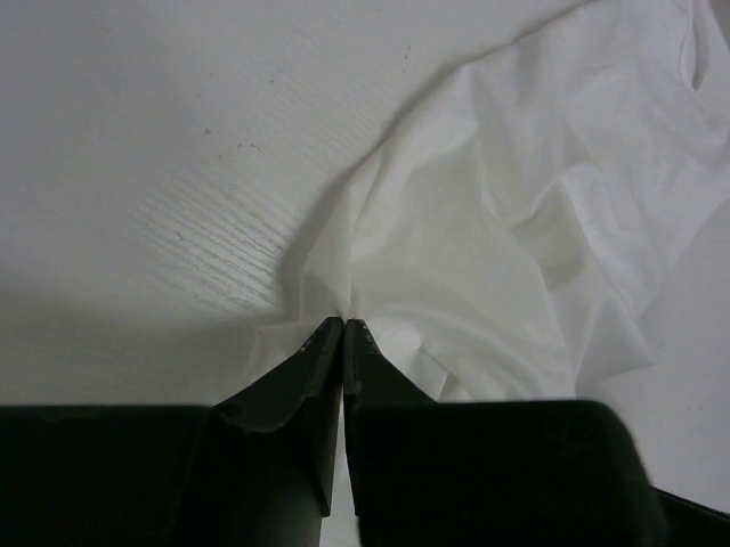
[INFO] depth order the point at (376, 124) vs the point at (97, 219) - farther: The point at (376, 124).
[INFO] closer: the point at (651, 141) or the point at (224, 86): The point at (224, 86).
[INFO] distance from the point at (517, 94) to the point at (97, 219): 7 in.
[INFO] depth at the point at (359, 246): 7 in.
[INFO] the point at (229, 378) camera distance: 6 in.
[INFO] the point at (517, 94) observed depth: 8 in.
